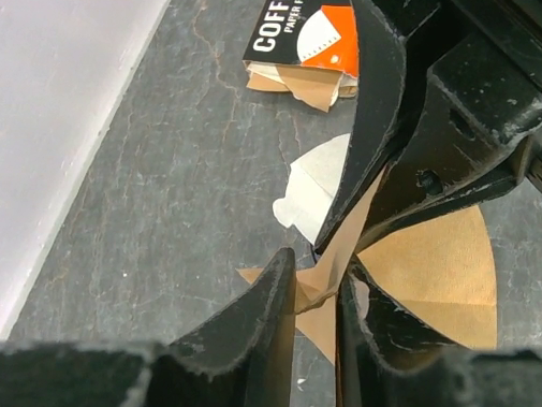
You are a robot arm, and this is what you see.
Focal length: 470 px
Query: Out of the spot at pixel (515, 311) and the spot at pixel (226, 154), which is closer in? Answer in a sentence.
Result: I'd say the spot at pixel (515, 311).
Query: Out of the spot at pixel (399, 224) and the spot at pixel (170, 56), which is closer in? Answer in a sentence.
Result: I'd say the spot at pixel (399, 224).
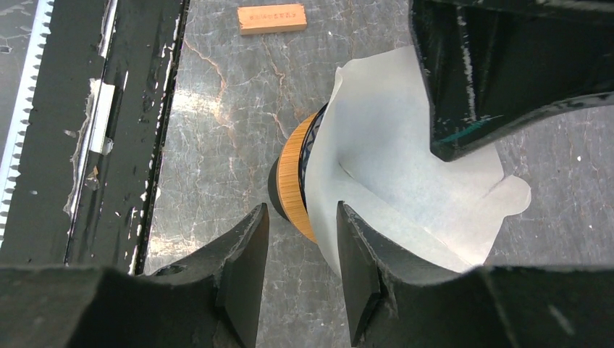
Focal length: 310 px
Query: Out of the spot at pixel (229, 176) and the spot at pixel (376, 247), which is closer in? Answer in a sentence.
Result: I'd say the spot at pixel (376, 247).
Query: Out of the spot at pixel (547, 64) and the spot at pixel (289, 24), which is closer in? Answer in a sentence.
Result: I'd say the spot at pixel (547, 64).
